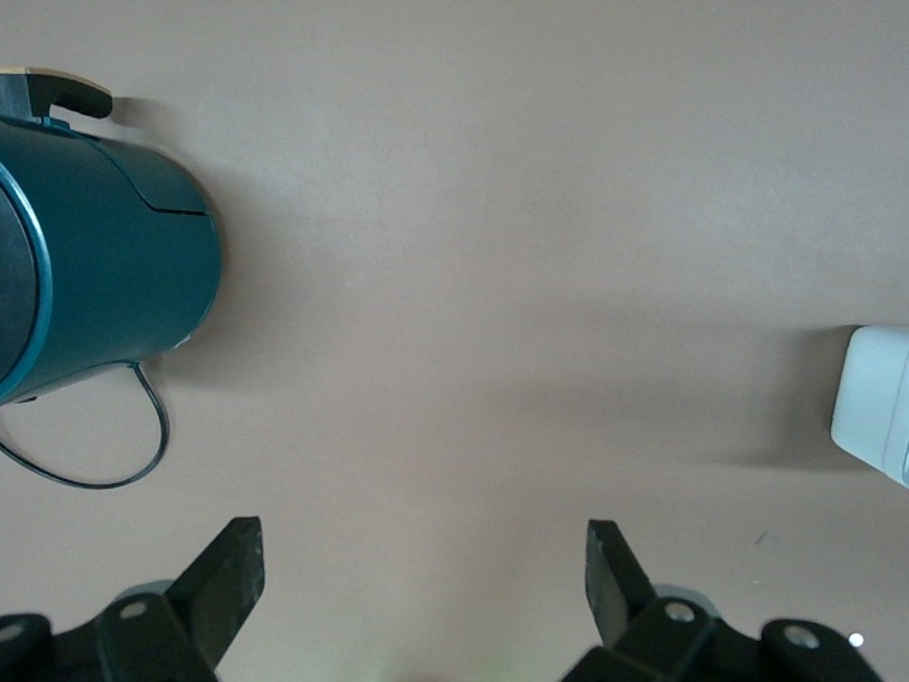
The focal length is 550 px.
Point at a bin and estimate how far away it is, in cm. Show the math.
Position in the image: (874, 405)
Opposite edges: (869, 327), (869, 465)
Span in the image = 465 - 327 = 138 px
Physical span ≈ 14.5 cm
Depth = focal length × physical span / span in the image = 550 × 14.5 / 138 = 57.8 cm
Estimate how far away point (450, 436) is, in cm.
63.4
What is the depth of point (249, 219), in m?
0.595
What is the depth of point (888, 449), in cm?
53.4
